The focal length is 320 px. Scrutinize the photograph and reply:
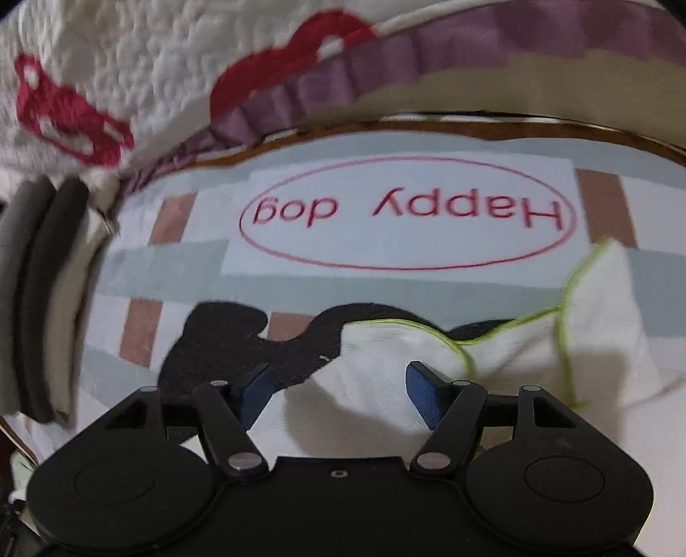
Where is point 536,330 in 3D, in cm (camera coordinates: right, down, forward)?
(11.4, 2.1, 15.7)

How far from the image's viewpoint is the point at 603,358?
0.132m

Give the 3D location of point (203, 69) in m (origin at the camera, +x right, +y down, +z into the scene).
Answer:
(-0.125, -0.210, 0.224)

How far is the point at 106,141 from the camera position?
0.330 meters

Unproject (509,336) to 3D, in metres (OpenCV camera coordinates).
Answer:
(0.096, 0.024, 0.160)

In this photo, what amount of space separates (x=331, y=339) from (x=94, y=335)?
1.151ft

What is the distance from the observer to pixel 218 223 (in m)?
0.304

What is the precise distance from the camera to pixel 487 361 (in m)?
0.157

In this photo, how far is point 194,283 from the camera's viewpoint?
291 mm

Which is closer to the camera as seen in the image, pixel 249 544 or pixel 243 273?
pixel 249 544

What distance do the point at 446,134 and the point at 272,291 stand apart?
0.200 meters

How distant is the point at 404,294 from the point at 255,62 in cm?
23.3

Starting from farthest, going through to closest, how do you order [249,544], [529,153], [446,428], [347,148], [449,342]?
[347,148] > [529,153] > [449,342] > [446,428] > [249,544]

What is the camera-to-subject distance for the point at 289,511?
4.4 centimetres

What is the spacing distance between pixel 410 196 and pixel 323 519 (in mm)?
230

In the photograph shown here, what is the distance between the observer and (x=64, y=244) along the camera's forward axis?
12.97 inches

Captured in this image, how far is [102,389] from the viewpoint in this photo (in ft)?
1.012

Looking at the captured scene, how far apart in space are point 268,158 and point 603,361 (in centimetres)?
33.6

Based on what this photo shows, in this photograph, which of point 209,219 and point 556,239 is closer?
point 556,239

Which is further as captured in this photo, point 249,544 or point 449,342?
point 449,342

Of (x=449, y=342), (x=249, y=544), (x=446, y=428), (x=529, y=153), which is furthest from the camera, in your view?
(x=529, y=153)

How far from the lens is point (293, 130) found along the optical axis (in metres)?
0.301

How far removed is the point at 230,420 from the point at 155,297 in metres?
0.294
